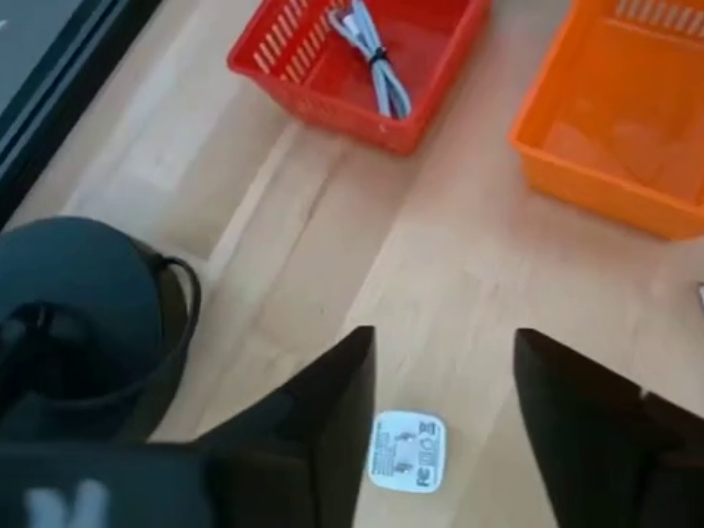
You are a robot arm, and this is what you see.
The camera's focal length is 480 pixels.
Between the spot at <247, 170> and the small white charger plug at <404, 451>, the one closer to the camera is the small white charger plug at <404, 451>.
The camera's distance to the spot at <666, 260> comes out to 23cm.
Measured point to point, the spot at <244, 79> and the small white charger plug at <404, 451> are 26cm apart.
